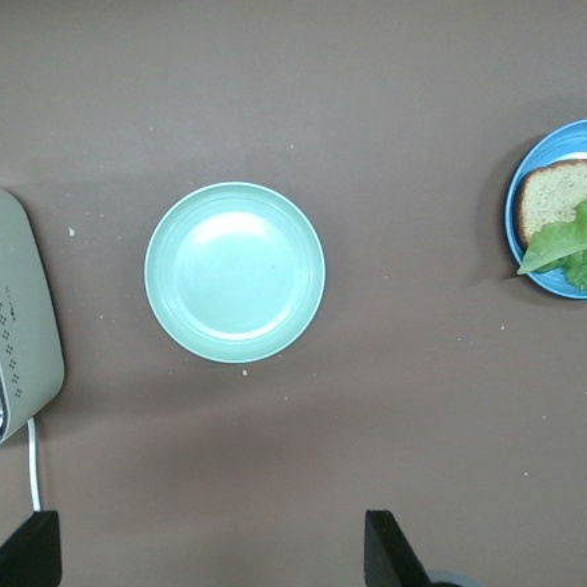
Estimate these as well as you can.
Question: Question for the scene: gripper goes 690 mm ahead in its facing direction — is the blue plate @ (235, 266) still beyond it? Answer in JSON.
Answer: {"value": false}

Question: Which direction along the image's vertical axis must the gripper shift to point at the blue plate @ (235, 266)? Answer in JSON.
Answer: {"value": "up"}

